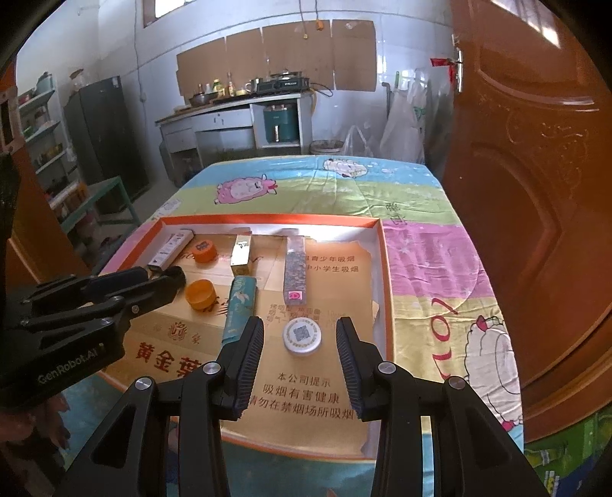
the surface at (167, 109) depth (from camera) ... 1772 millimeters
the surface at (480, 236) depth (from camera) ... 561 millimeters
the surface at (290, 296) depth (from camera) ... 202 millimeters
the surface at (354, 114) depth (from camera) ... 1590 millimeters
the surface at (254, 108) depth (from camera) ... 1317 millimeters
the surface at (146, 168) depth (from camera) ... 2245 millimeters
